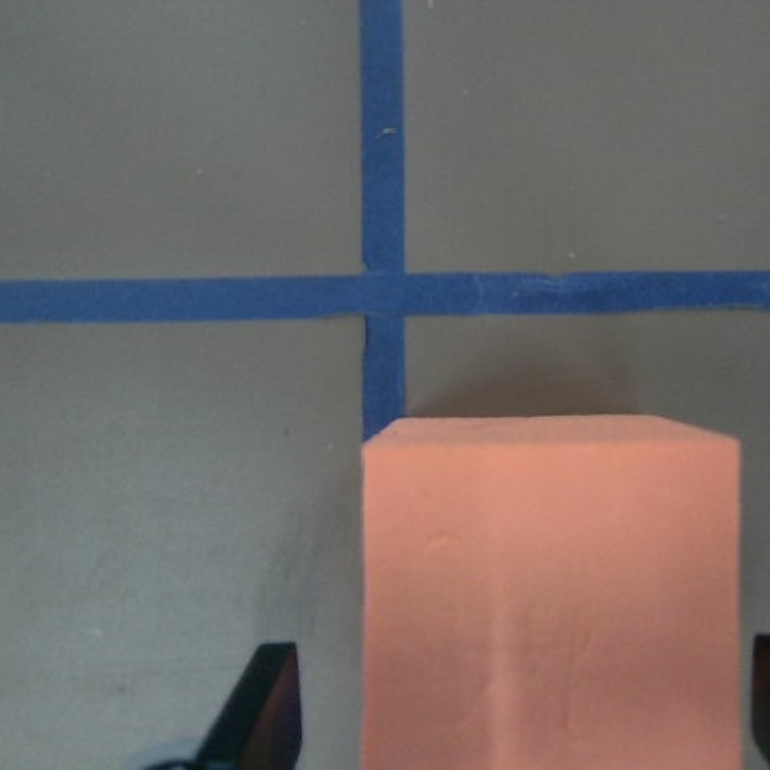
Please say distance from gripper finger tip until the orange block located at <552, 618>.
About 0.051 meters straight-line.

